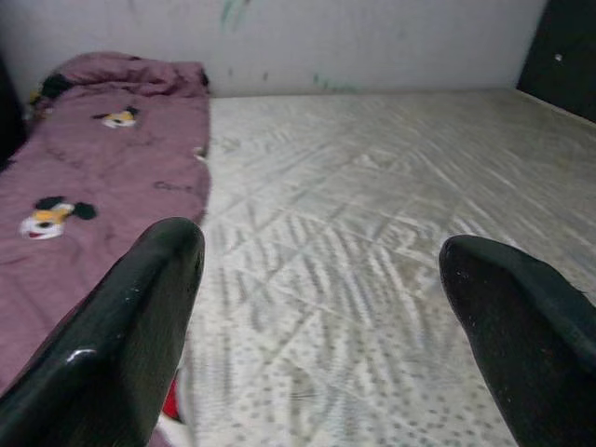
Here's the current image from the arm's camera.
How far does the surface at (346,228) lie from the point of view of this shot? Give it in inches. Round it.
29in
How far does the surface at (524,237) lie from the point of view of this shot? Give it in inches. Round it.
29in
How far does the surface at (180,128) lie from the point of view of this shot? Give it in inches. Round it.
40in
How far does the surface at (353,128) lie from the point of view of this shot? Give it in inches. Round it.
45in
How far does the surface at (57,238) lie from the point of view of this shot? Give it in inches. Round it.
25in
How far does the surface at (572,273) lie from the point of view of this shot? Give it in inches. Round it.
26in
